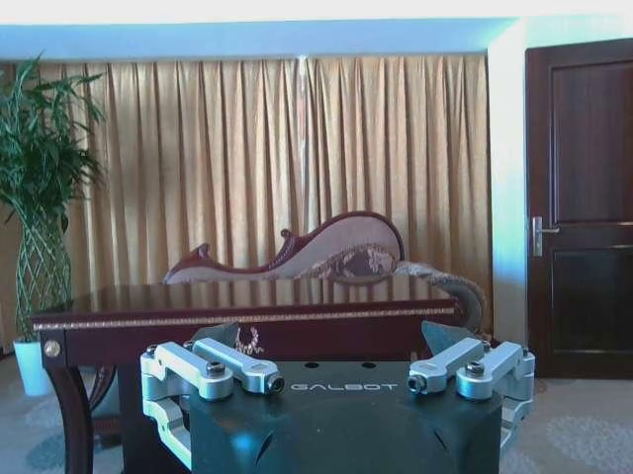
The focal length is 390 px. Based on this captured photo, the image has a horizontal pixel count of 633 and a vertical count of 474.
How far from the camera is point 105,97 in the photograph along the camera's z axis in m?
3.09

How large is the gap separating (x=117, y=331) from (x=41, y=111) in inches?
89.52

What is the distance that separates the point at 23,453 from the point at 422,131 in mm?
3324

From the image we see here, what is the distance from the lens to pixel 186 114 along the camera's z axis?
3.14 m

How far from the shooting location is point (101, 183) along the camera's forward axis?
308.9 cm

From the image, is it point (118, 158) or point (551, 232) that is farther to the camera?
point (118, 158)

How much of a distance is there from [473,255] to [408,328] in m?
2.49

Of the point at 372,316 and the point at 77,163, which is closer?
the point at 372,316

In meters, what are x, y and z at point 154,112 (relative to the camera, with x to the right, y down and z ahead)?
(-1.283, -1.038, 3.125)

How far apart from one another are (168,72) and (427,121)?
2.18 m

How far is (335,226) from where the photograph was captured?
2688 millimetres

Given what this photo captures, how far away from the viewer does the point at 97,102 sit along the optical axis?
3087 millimetres

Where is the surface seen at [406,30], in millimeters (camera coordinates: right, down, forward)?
(627, -1395, 2553)

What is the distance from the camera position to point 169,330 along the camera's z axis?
1067mm

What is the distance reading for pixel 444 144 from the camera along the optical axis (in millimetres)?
3252

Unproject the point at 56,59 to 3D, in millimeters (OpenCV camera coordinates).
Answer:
(-1942, -1369, 2907)

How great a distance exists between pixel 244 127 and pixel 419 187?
5.050 ft

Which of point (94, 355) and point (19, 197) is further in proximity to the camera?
point (19, 197)

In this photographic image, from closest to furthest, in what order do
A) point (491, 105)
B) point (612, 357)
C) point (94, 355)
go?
point (94, 355), point (612, 357), point (491, 105)

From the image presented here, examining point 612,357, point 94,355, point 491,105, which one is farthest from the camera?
point 491,105

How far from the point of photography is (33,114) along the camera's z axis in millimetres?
2514

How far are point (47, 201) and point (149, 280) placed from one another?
1.00 meters

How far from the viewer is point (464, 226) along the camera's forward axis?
3.31m
